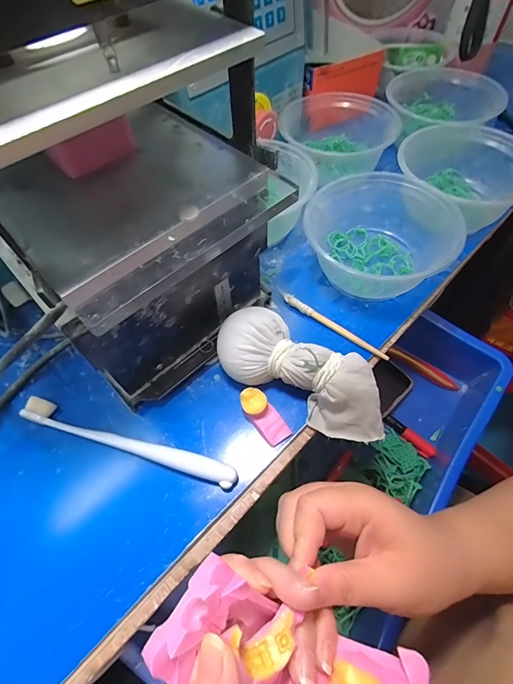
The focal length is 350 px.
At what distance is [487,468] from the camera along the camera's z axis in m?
0.816

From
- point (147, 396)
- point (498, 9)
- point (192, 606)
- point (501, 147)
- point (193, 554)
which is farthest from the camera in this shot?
point (498, 9)

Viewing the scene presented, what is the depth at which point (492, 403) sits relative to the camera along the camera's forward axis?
1.128 ft

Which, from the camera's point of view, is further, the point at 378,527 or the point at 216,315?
the point at 216,315

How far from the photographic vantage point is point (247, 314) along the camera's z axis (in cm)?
27.5

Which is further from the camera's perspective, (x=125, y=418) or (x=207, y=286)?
(x=125, y=418)

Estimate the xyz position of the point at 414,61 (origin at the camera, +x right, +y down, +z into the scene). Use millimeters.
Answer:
(215, -383, 473)

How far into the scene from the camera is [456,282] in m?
0.769

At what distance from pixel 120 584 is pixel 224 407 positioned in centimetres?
13.6

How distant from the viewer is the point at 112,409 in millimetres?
292

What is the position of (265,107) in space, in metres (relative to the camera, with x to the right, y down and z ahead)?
(0.010, -0.265, 0.391)

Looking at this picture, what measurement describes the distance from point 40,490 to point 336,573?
220 mm

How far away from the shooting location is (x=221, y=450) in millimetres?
271

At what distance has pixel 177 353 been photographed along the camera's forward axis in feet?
0.956

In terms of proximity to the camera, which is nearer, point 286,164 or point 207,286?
point 207,286

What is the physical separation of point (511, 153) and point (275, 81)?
0.266 m

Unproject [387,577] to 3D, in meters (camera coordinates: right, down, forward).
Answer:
(0.071, 0.127, 0.186)

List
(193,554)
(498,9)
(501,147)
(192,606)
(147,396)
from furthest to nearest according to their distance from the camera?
(498,9) → (501,147) → (147,396) → (193,554) → (192,606)

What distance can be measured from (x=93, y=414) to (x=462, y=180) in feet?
1.526

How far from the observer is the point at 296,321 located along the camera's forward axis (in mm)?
330

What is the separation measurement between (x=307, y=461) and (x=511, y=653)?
0.211m

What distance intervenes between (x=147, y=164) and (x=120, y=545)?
255 mm

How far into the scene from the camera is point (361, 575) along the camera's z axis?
18.7cm
